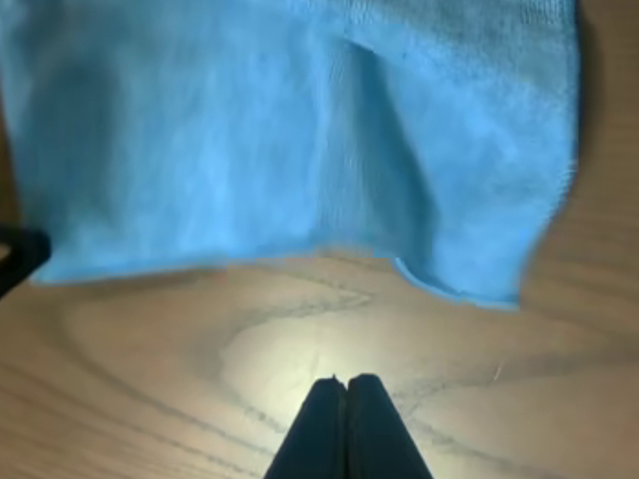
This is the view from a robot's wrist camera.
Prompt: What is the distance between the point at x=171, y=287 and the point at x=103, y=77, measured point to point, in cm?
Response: It comes to 11.0 centimetres.

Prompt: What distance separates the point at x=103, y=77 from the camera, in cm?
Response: Maybe 29.4 centimetres.

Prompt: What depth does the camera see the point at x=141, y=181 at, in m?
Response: The camera is 0.291 metres from the point at x=141, y=181.

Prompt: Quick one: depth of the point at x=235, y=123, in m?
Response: Approximately 0.270 metres.

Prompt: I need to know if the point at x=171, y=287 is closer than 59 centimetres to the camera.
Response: Yes

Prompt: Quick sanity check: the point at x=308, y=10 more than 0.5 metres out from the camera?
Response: No

